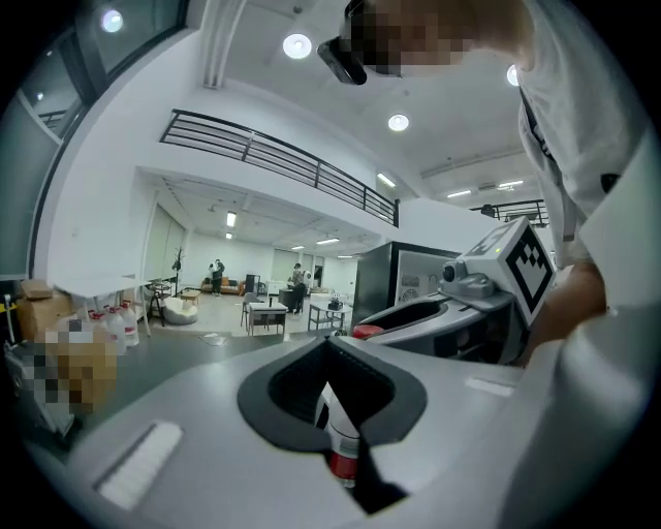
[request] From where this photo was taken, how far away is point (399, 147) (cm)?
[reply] 464.9
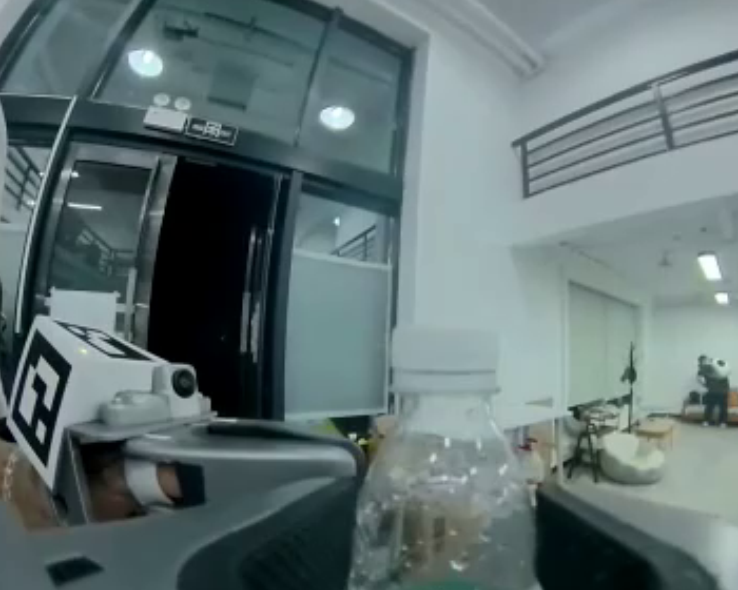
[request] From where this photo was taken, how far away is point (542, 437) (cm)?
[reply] 232.1
